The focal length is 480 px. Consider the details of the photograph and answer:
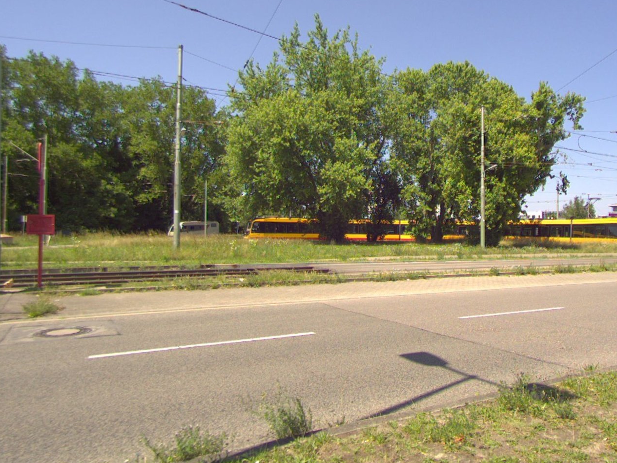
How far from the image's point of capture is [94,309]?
950 cm

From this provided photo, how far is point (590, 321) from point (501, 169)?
32.8 meters

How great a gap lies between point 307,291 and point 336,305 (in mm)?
1920

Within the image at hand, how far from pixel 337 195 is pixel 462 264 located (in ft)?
69.4

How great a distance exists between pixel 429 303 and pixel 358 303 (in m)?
1.52

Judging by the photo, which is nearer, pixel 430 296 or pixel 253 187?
pixel 430 296

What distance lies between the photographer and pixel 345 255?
23484 mm

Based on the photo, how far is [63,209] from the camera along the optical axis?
2632 inches

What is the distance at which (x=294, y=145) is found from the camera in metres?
42.5

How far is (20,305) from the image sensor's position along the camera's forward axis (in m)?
9.27

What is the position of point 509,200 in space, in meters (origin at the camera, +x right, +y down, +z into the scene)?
(15.40, -2.28, 35.50)

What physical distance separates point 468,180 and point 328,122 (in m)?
12.9

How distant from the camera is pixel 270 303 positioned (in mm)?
10136

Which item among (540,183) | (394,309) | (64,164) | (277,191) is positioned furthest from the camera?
(64,164)

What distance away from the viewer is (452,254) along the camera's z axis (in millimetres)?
25856

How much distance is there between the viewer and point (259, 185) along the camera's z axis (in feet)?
152

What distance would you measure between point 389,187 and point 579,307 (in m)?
49.1

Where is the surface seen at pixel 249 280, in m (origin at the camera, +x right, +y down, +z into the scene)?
(-1.56, 1.25, 13.12)

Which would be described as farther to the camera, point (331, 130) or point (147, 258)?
point (331, 130)

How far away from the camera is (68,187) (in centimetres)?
6899

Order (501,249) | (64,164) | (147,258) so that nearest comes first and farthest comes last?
(147,258)
(501,249)
(64,164)

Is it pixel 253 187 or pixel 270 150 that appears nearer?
pixel 270 150

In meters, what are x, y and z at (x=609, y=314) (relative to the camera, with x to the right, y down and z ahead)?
(5.61, 1.49, 8.49)
